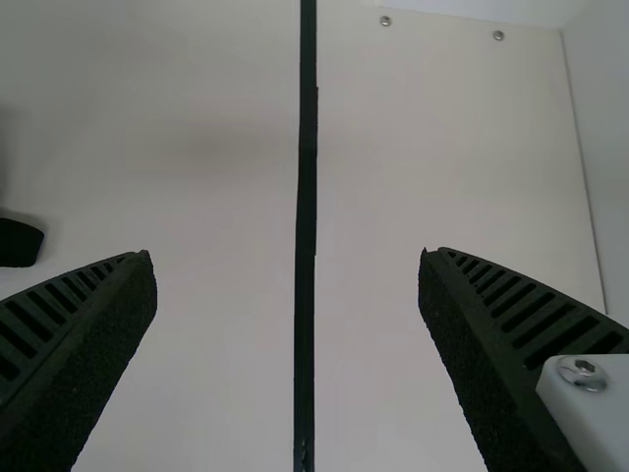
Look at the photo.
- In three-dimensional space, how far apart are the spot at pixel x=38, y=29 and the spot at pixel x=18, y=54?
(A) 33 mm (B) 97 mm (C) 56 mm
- A
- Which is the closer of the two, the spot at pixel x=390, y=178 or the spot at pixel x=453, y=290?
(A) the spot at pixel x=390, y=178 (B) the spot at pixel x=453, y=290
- B
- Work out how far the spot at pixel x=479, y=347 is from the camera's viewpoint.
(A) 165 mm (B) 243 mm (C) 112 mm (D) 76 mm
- D
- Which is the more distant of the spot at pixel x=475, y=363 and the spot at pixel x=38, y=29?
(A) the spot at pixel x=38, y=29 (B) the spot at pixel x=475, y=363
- A
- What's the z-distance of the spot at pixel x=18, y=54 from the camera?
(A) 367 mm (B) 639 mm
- A
